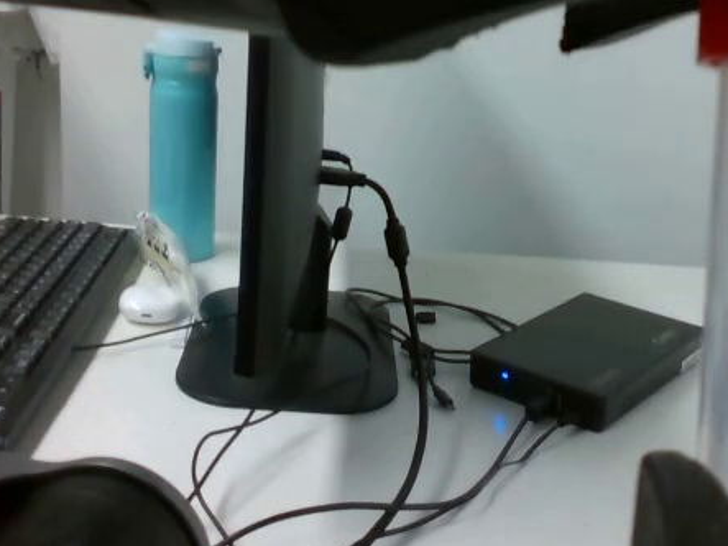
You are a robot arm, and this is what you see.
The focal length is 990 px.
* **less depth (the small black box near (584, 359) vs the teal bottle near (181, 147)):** The small black box.
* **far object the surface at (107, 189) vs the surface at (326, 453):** The surface at (107, 189).
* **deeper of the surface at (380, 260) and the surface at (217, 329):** The surface at (380, 260).
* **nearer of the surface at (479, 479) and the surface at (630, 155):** The surface at (479, 479).
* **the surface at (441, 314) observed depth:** 800 mm.
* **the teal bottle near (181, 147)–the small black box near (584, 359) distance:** 377 mm.
